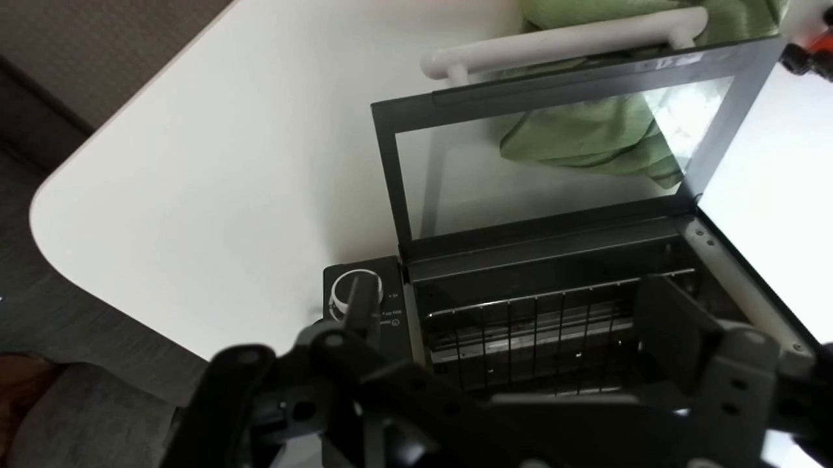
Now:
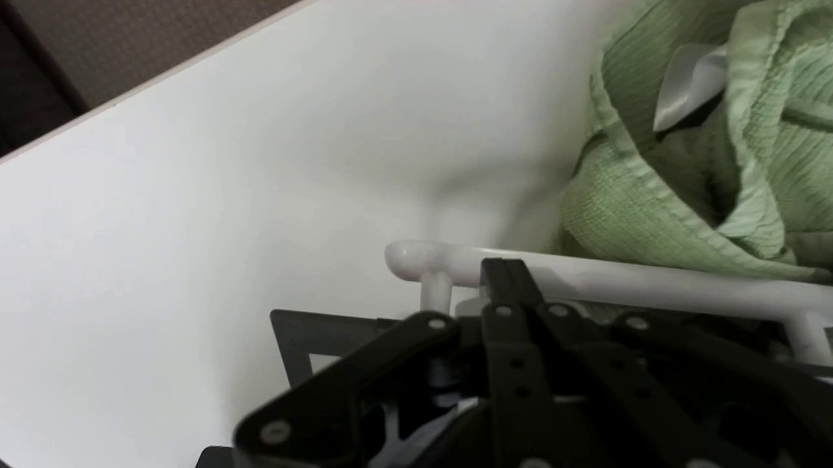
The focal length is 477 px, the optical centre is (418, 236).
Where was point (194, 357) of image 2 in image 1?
[299, 205]
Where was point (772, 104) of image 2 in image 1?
out of view
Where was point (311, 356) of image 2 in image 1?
[396, 136]
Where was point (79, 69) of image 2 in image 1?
[56, 77]
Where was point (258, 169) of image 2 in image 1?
[321, 43]
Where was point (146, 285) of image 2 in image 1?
[259, 155]
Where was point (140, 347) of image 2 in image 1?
[261, 209]
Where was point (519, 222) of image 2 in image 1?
[496, 33]
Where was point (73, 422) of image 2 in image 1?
[221, 289]
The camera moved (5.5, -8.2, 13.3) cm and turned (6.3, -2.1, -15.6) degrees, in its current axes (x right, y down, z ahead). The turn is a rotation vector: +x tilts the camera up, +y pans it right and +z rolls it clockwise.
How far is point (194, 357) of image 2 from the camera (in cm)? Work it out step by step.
In image 1: (299, 205)
Lens distortion: small
Corrected for the turn = (299, 205) rotated by (-6.3, 2.1, 15.6) degrees = (323, 229)
Parallax in x = 323 - 194 = 129 px
Pixels from centre = 323 - 418 = -95 px
Depth = (focal length × move right - pixels from centre × move ahead) / parallax = (477 × 5.5 - (-95) × 13.3) / 129 = (2623.5 - (-1263.5)) / 129 = 3887 / 129 = 30.1 cm
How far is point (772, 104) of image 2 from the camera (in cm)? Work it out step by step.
In image 1: out of view, so can't triangulate
Estimated depth ≈ 16.1 cm
